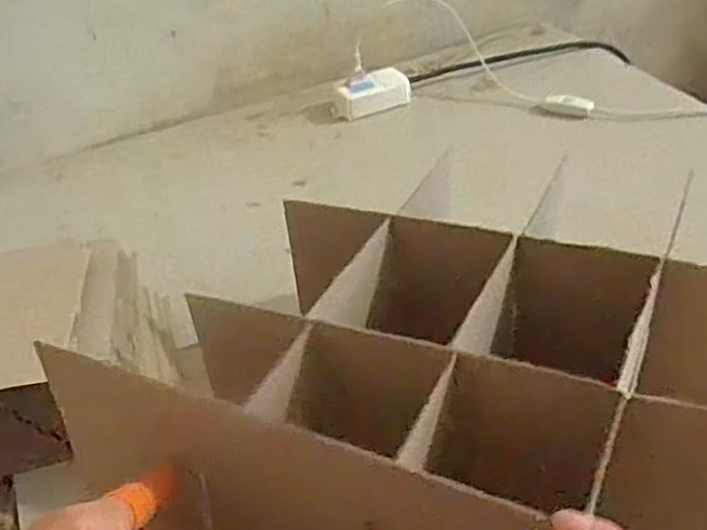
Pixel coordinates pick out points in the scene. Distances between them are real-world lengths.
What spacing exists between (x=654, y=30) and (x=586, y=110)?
434 mm

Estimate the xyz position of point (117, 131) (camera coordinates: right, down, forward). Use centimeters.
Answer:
(-28.6, -16.2, 89.4)

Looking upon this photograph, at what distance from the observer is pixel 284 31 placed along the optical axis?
36.21 inches

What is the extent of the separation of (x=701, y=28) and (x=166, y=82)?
887mm

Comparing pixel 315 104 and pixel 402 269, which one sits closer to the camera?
pixel 402 269

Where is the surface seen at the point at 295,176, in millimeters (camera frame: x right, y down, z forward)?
(-64, -97, 807)

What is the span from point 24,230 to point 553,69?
2.111ft

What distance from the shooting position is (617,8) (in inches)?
44.04

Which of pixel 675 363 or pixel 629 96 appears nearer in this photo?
pixel 675 363

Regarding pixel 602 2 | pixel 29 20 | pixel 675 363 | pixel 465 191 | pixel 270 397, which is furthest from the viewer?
pixel 602 2

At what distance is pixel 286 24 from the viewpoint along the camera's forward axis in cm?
91.6

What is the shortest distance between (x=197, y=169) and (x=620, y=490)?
570 millimetres

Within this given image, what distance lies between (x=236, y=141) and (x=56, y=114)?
20.7cm

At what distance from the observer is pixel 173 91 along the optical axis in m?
0.901

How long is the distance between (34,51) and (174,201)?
0.763 feet

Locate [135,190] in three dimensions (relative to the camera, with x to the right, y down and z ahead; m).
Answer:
(-0.238, -0.081, 0.806)

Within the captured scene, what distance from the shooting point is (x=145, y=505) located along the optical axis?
1.073 feet

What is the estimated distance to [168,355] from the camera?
595 mm

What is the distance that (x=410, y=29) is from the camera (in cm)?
97.5

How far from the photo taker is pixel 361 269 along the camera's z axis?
0.493 meters

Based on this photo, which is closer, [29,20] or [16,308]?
[16,308]

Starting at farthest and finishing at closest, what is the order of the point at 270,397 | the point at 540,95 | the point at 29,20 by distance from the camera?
the point at 540,95, the point at 29,20, the point at 270,397

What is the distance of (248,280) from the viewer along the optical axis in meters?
0.691
